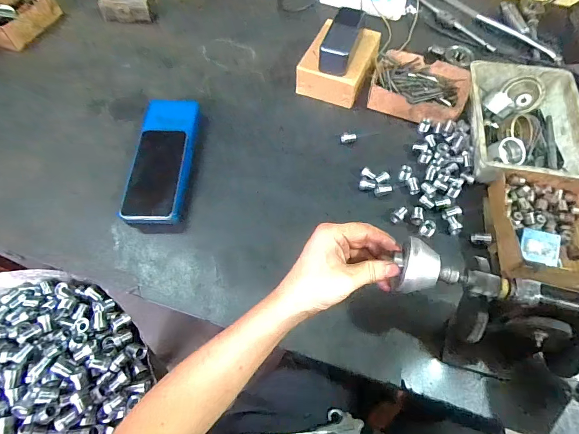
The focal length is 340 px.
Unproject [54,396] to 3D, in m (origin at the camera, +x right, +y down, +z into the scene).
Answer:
(-0.284, 0.217, 0.408)

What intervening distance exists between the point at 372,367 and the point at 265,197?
0.295m

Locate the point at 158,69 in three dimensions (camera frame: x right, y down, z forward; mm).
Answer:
(-278, -315, 716)

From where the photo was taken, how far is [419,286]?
0.304m

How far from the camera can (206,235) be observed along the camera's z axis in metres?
0.513

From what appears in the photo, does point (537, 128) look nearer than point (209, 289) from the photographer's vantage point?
No

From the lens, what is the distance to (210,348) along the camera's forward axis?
31.6 cm

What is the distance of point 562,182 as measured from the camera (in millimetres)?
533

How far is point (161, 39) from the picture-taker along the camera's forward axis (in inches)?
30.41

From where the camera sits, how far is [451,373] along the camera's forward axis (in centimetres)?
42.8

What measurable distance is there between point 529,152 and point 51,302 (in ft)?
2.606

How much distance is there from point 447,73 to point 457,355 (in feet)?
1.717

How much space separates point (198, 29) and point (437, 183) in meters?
0.636

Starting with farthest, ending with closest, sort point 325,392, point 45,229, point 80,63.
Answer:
1. point 80,63
2. point 45,229
3. point 325,392

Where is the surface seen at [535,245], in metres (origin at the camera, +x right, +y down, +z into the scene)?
(0.353, 0.040, 0.484)

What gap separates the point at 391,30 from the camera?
79.5 cm

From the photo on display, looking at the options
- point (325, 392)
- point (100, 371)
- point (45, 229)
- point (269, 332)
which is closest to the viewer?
point (269, 332)

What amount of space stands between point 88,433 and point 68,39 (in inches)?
32.79

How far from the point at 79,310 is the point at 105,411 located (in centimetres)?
14.6

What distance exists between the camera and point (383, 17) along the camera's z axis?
80.2 centimetres

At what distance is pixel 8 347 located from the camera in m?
0.429

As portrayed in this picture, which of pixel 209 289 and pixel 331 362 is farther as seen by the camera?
pixel 209 289

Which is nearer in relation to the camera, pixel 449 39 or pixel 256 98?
pixel 256 98
